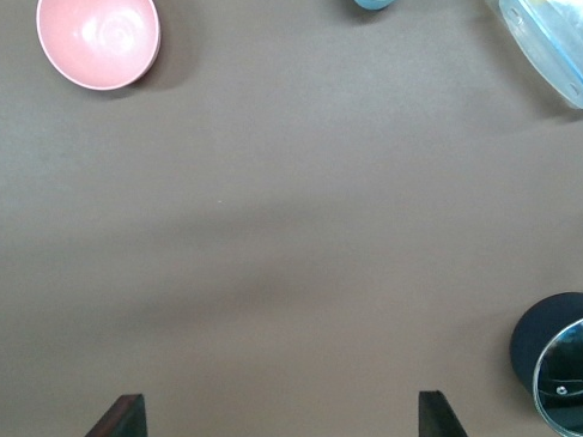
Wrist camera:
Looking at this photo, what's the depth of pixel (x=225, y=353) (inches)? About 25.1 in.
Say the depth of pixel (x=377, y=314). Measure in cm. Its depth is about 61.4 cm.
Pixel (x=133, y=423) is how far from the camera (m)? 0.141 m, roughly.
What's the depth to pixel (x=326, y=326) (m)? I'd say 0.621 m.
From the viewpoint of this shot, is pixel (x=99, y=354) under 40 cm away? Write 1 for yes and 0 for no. 0
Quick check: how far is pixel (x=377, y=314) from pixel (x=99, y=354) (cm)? Somewhere around 38.9 cm.
